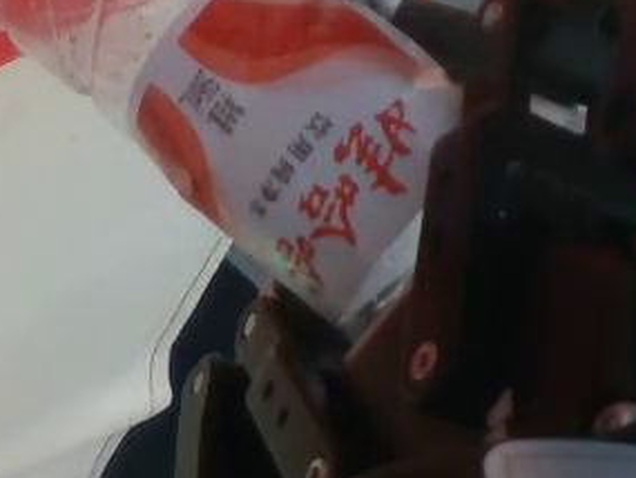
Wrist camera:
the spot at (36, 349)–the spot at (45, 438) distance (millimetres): 142
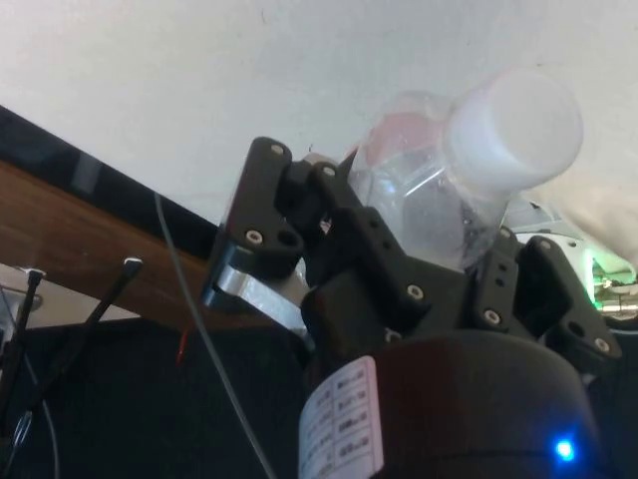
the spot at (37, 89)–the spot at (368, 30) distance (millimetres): 312
